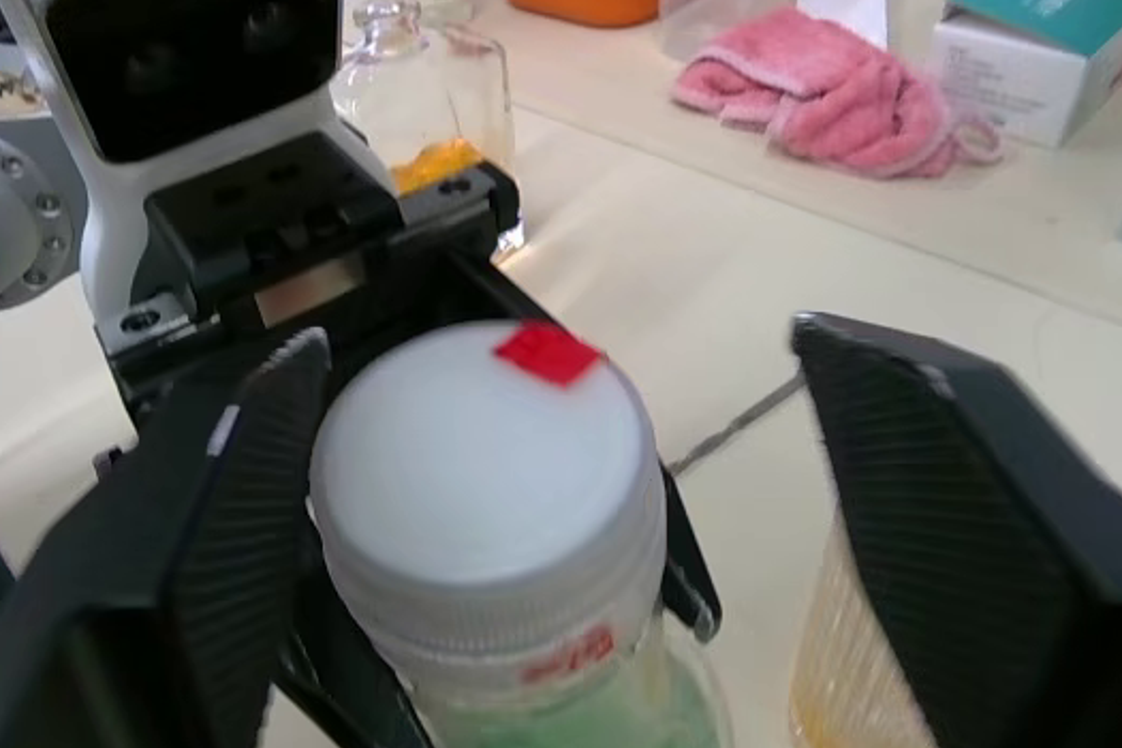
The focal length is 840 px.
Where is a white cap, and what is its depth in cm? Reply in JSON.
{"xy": [488, 494], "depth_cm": 8.6}
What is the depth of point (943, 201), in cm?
43.8
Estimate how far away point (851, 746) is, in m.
0.207
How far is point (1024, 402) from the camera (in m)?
0.071
